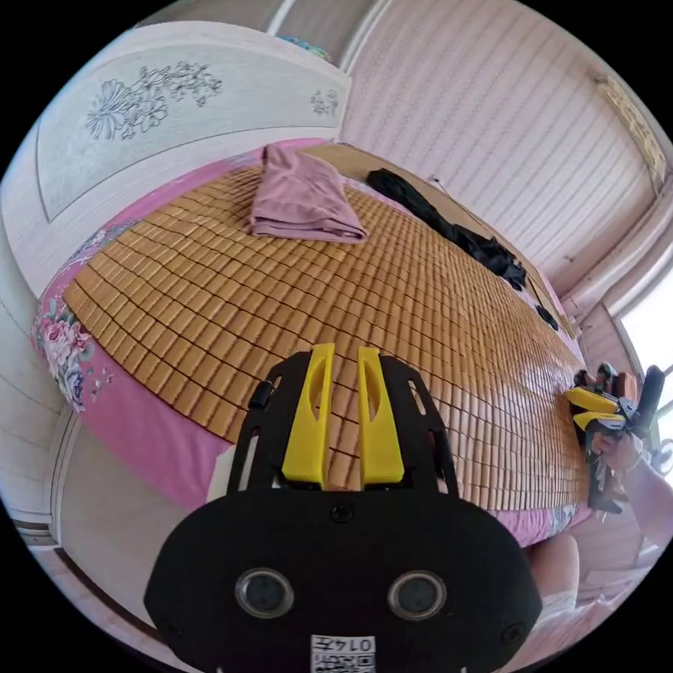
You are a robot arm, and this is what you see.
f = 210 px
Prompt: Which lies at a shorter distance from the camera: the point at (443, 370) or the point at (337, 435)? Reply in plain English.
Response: Measured from the camera, the closer of the point at (443, 370) and the point at (337, 435) is the point at (337, 435).

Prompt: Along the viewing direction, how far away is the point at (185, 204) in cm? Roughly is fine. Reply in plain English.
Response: The point at (185, 204) sits 40 centimeters from the camera.

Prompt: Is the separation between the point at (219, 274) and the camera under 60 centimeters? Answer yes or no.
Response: yes

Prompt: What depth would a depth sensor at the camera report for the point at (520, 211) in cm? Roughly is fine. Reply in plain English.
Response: The depth of the point at (520, 211) is 121 centimeters.

